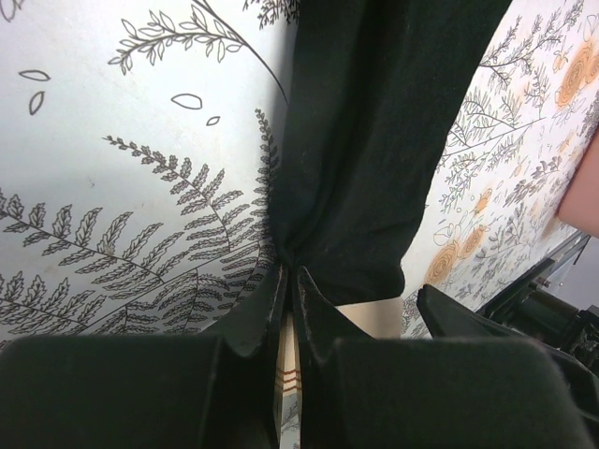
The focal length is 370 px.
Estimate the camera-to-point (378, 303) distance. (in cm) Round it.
17 cm
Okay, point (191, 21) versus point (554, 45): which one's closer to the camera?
Point (191, 21)
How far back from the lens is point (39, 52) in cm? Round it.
7 cm
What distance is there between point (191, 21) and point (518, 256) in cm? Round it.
42 cm
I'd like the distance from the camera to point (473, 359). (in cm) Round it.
3 cm
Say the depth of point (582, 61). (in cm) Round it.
26 cm
